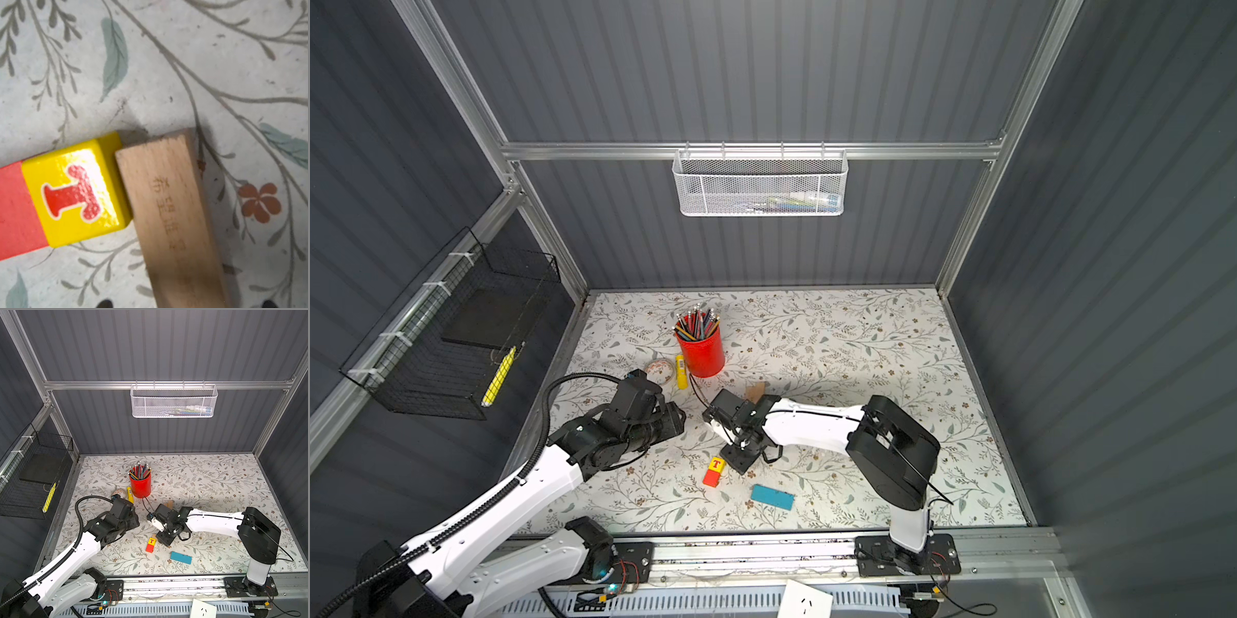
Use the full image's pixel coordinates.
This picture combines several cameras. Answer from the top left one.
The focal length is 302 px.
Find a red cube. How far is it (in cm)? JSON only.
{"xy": [0, 209], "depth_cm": 10.7}
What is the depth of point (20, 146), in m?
0.12
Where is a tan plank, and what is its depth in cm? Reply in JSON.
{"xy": [177, 242], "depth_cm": 10.3}
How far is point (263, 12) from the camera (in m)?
0.10
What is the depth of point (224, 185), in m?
0.11
